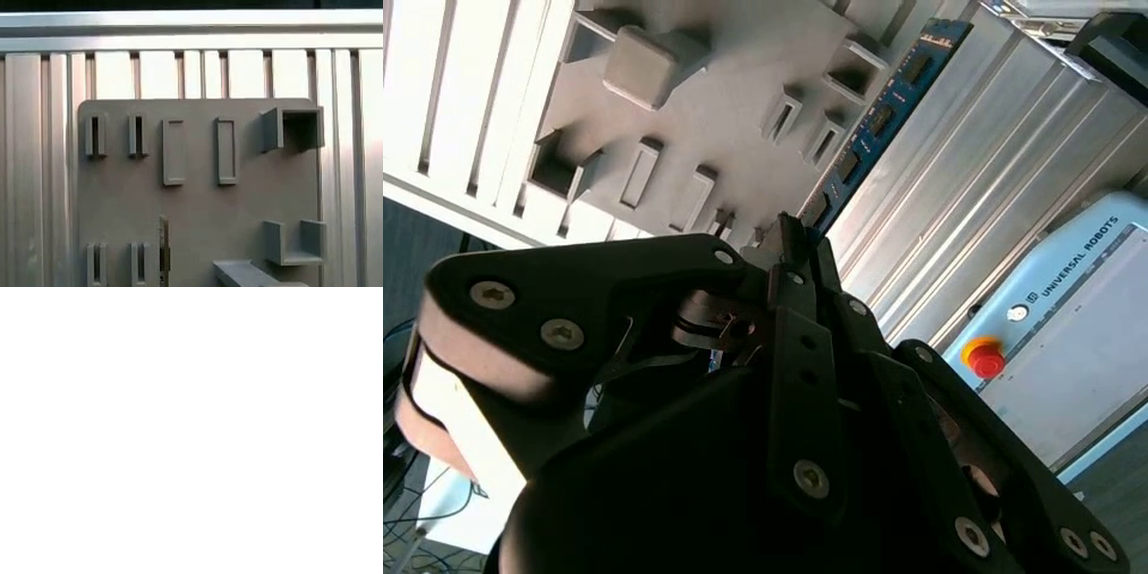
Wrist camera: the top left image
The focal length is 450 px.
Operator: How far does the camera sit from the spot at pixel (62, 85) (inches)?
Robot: approx. 15.3 inches
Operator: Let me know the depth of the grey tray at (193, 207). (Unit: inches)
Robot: approx. 15.3 inches
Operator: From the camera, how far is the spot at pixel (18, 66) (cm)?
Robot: approx. 38.4 centimeters
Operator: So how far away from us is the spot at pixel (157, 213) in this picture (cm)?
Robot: approx. 38.4 centimeters
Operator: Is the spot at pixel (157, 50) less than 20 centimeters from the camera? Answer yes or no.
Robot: no
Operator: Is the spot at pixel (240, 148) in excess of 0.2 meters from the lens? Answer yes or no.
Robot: yes
